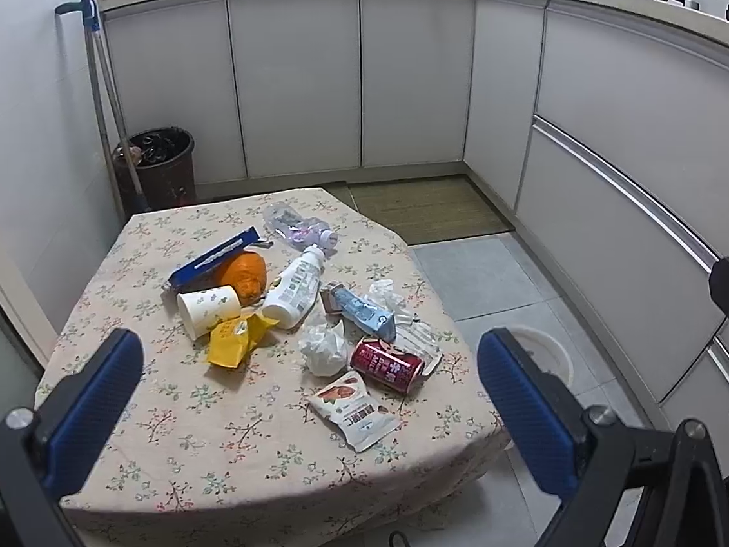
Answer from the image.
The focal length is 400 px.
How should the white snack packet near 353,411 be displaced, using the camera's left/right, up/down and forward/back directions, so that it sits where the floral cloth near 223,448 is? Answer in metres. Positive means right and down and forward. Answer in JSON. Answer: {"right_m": -0.152, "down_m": 0.046, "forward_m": -0.019}
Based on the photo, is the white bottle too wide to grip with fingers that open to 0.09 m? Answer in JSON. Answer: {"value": false}
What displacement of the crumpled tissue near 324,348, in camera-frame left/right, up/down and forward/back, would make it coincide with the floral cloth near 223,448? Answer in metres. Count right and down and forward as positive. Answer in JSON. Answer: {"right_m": -0.119, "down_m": 0.113, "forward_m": -0.059}
